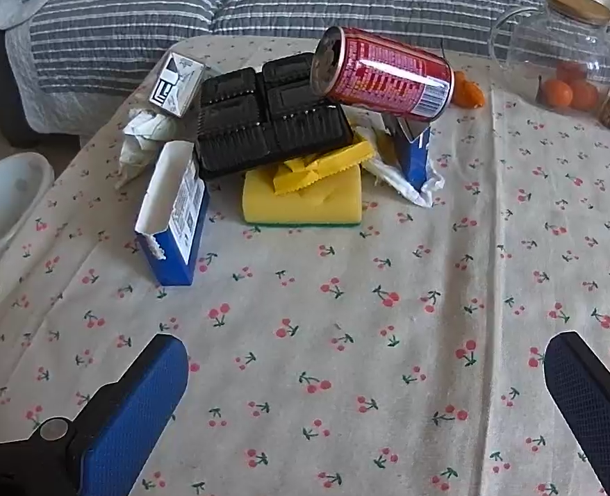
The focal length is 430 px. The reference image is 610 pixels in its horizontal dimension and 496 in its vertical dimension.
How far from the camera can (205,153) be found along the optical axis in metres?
0.285

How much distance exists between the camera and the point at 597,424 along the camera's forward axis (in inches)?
2.82

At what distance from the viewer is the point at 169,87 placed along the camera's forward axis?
12.36 inches

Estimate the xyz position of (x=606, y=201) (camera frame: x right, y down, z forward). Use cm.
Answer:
(26.5, -3.7, 31.0)

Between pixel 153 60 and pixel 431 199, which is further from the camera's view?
pixel 153 60

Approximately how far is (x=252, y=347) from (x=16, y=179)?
42.0 centimetres

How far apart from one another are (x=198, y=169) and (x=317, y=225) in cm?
9.8

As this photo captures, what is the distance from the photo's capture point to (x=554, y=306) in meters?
0.250

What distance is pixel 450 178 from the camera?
0.344 metres

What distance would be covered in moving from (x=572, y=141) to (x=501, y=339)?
260mm

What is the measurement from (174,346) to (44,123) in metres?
0.961

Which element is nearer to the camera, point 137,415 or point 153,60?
point 137,415

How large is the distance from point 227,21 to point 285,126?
0.405 meters

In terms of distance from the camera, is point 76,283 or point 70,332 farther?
point 76,283

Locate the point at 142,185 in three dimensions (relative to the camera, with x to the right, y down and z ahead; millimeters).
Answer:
(-145, -52, 356)

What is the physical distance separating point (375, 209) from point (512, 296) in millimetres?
124

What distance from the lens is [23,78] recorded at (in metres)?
0.744

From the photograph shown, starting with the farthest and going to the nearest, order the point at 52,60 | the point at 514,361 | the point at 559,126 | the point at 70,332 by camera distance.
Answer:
the point at 52,60 → the point at 559,126 → the point at 70,332 → the point at 514,361

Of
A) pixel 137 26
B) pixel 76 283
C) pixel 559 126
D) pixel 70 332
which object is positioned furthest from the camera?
pixel 137 26

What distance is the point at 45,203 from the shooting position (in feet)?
1.186

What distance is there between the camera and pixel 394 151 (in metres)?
0.317

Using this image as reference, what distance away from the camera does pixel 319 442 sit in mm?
214

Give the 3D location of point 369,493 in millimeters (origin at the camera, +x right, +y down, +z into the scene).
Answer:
(28, 125, 191)
